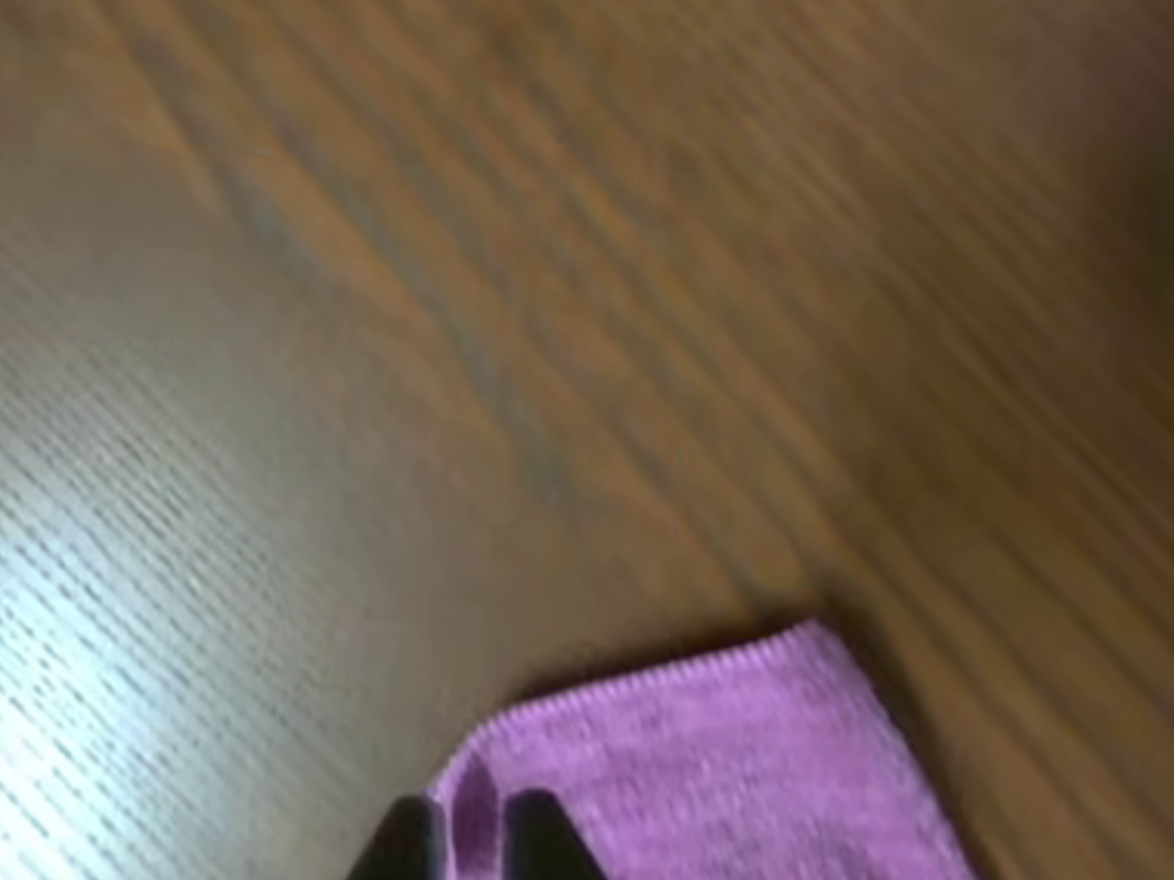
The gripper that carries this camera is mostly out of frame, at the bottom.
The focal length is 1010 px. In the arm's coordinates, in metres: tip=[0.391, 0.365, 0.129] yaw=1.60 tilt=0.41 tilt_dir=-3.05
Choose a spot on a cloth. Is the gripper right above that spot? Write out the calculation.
Cloth: pixel (729, 770)
Where the gripper would land: (480, 635)
Offset right in the picture ≈ 0.056 m
Offset up in the picture ≈ -0.030 m
Picture right, in the arm's axes = (cos(yaw), sin(yaw)) = (cos(1.60), sin(1.60)) = (-0.029, 1.000)
Picture up, in the arm's axes = (-sin(yaw), cos(yaw)) = (-1.000, -0.029)
Move = offset right × picture right + offset up × picture up = 0.056 × (-0.029, 1.000) + (-0.030) × (-1.000, -0.029) = (0.028, 0.057) m
Goal = tip + move = (0.391, 0.365) + (0.028, 0.057) = (0.419, 0.422) m
Distance to move = √(0.028² + 0.057²) = 0.064 m
Lined up (within 0.02 m)? 0.064 ≥ 0.02, so no
